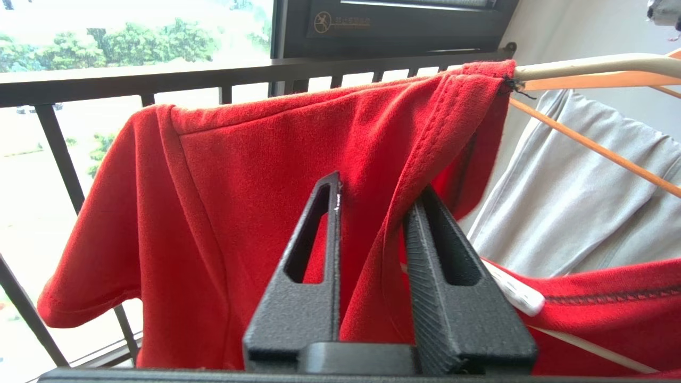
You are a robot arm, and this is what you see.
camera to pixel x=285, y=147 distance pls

167 millimetres

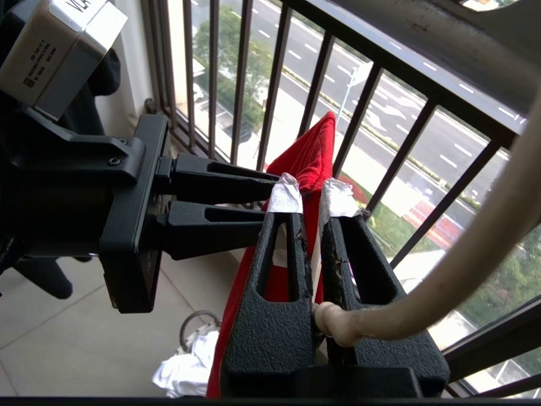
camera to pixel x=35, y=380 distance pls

1242 millimetres

